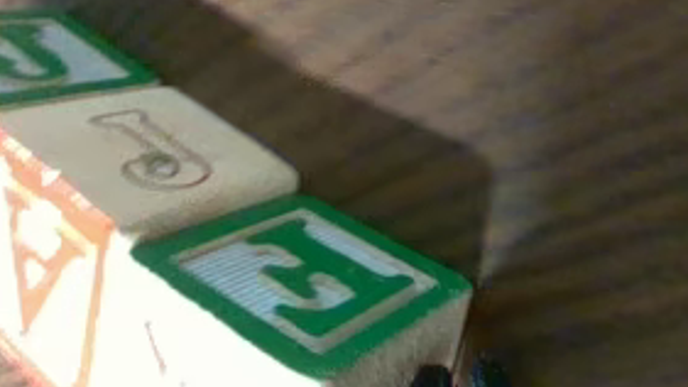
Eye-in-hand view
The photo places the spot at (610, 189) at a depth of 8 cm.
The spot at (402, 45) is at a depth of 10 cm.
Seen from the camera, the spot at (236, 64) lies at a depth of 11 cm.
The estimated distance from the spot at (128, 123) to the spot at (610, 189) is 6 cm.
